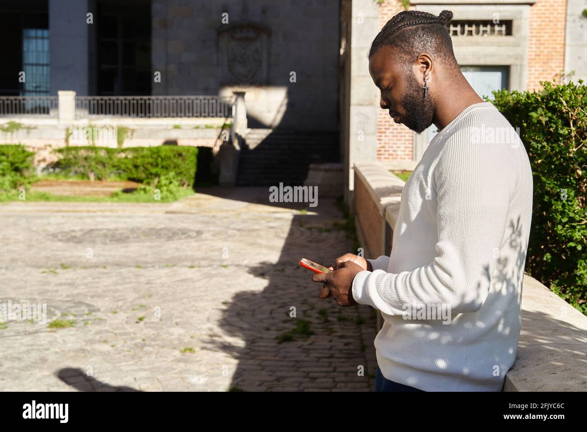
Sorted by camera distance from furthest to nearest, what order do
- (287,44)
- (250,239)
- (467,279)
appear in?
(287,44), (250,239), (467,279)

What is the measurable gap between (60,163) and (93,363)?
736 inches

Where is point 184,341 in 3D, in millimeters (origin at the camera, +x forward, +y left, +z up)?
(6168, 1051, -1207)

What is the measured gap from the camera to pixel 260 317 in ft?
23.0

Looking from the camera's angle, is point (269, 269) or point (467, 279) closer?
point (467, 279)

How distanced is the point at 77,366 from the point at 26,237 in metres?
7.39

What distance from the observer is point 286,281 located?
869 cm

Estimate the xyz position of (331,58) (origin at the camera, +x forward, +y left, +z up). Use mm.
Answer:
(30984, -1817, 7607)

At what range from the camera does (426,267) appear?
6.04 ft

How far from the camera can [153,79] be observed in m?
31.4

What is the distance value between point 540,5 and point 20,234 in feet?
40.1

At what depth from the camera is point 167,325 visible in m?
6.68

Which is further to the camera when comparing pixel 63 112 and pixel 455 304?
pixel 63 112

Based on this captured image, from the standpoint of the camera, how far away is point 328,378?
5234mm

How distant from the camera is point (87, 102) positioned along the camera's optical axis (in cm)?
3061

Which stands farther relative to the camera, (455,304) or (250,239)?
(250,239)

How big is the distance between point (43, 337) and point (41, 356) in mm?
556

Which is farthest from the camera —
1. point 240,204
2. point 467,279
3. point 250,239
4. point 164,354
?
point 240,204

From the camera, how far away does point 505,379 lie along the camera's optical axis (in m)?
2.03

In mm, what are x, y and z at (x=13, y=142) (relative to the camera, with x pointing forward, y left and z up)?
(24984, 10890, 2870)

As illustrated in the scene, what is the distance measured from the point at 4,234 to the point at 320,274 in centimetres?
1156

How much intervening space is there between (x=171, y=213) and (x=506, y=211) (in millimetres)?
14503

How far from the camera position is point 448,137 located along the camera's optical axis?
1.88 m
